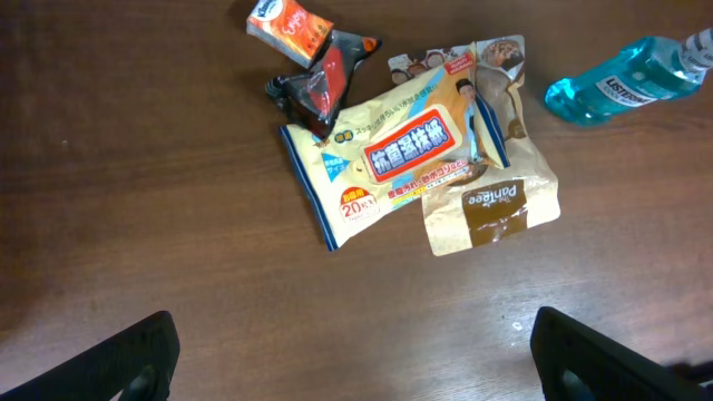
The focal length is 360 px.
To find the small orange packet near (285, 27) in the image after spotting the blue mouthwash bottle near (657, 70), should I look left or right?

left

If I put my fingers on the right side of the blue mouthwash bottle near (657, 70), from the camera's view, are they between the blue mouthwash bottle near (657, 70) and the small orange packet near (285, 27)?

no

